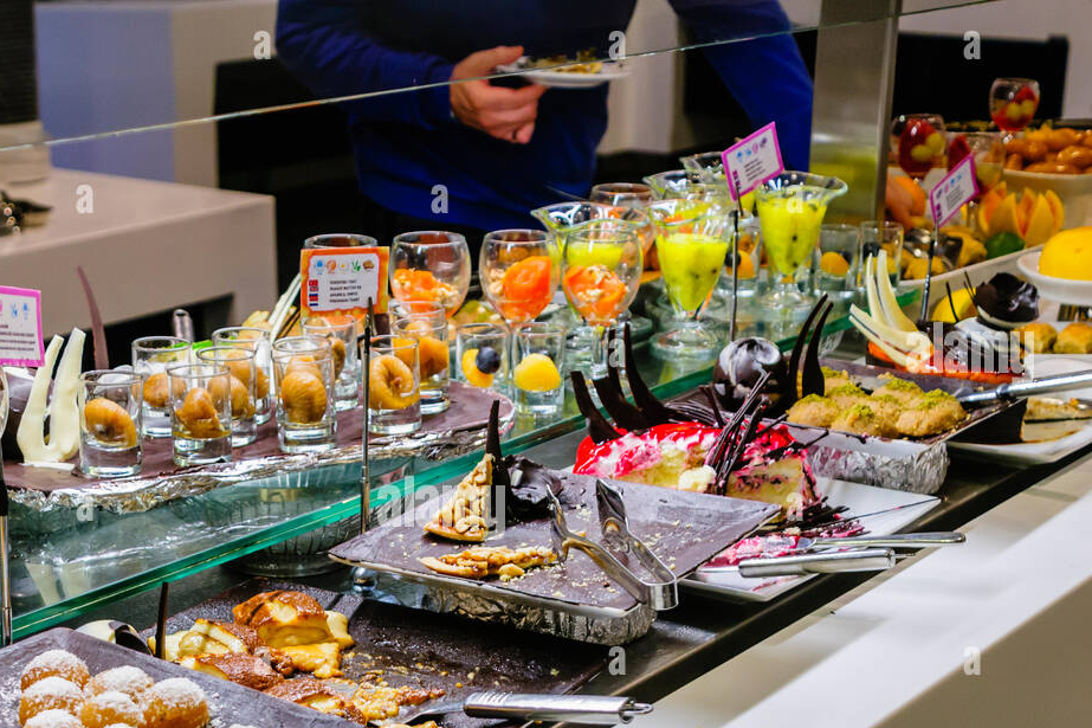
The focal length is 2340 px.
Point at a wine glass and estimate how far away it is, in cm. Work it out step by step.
Position in the image: (691, 272)
Endpoints: (686, 358), (693, 199)
Span in the image = sqrt((693 - 686)**2 + (358 - 199)**2) = 159 px
True span ~ 14.3 cm
Distance from the camera = focal length * true span / span in the image = 2340 * 14.3 / 159 = 210.5 cm
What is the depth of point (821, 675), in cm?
164.8
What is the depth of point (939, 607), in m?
1.75
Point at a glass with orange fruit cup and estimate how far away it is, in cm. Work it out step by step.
Position in the image: (517, 276)
Endpoints: (511, 362), (518, 229)
Span in the image = sqrt((518 - 511)**2 + (362 - 229)**2) = 133 px
True span ~ 11.6 cm
Distance from the camera = focal length * true span / span in the image = 2340 * 11.6 / 133 = 204.1 cm
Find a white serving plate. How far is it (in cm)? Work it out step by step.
Position in the image: (835, 493)
Endpoints: (703, 594), (931, 496)
Span in the image = sqrt((931 - 703)**2 + (594 - 496)**2) = 248 px
True span ~ 19.1 cm
Distance from the camera = focal length * true span / span in the image = 2340 * 19.1 / 248 = 180.2 cm
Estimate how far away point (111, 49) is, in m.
1.36
